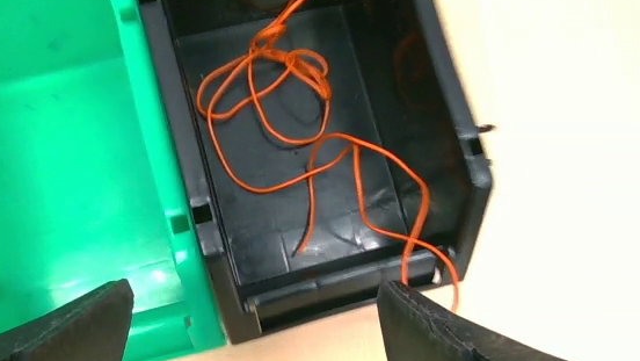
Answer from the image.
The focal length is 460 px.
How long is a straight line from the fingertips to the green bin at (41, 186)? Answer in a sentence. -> From the fingertips, the distance to the green bin at (41, 186) comes to 16.3 cm.
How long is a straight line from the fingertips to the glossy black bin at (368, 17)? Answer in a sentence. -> From the fingertips, the distance to the glossy black bin at (368, 17) comes to 16.3 cm.
